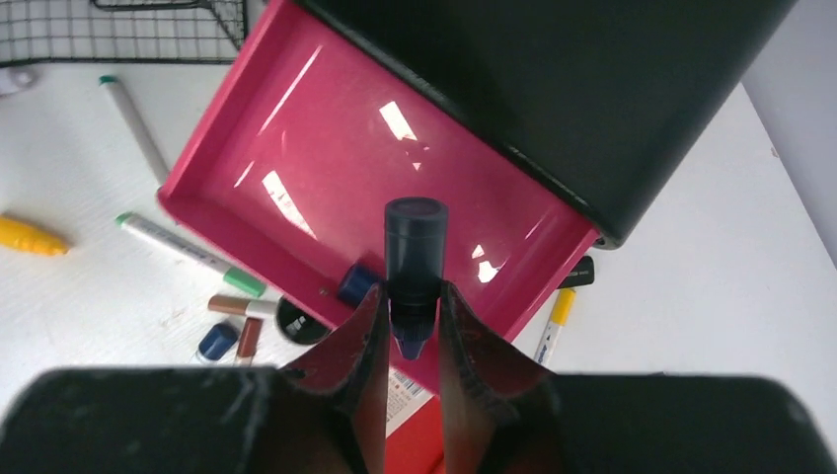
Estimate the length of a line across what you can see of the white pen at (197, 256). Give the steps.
Real size ≈ 12.3 cm
Opposite edges: (119, 216), (264, 291)
Apparent size = √((264 − 119)² + (291 − 216)²) = 163 px
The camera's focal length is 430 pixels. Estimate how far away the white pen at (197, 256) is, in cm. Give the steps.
Distance = focal length × real size ÷ apparent size = 430 × 12.3 ÷ 163 = 32.4 cm
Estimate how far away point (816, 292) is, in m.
0.37
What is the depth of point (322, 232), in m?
0.22
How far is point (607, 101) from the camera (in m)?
0.16
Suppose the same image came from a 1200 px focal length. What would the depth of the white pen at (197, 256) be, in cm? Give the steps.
Distance = focal length × real size ÷ apparent size = 1200 × 12.3 ÷ 163 = 90.6 cm
